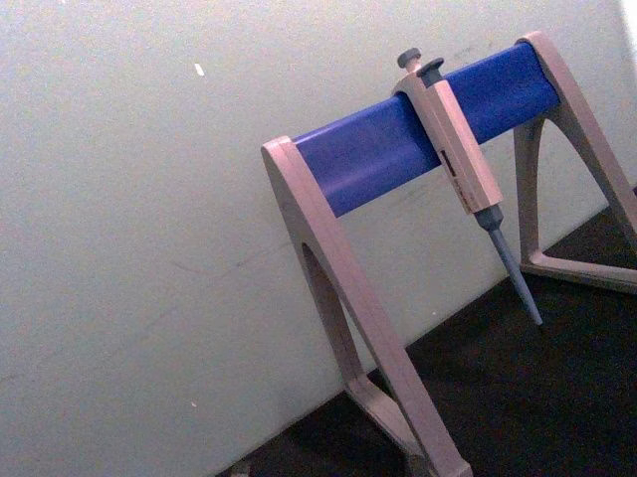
**Question:** What's the camera's distance to point (221, 33)? Use cm. Tell me briefly.
**Answer:** The camera is 33.7 cm from point (221, 33).

**Question:** How far into the scene is point (251, 395), counting from the camera? Use cm. Tell me briefly.
**Answer:** Point (251, 395) sits about 41.0 cm away.

**Question:** Is point (163, 238) more distant from the camera than 71 cm? Yes or no?
**Answer:** no

**Question:** How far from the camera would you say point (142, 264) is? Use cm. Tell me briefly.
**Answer:** 35.3 cm from the camera.

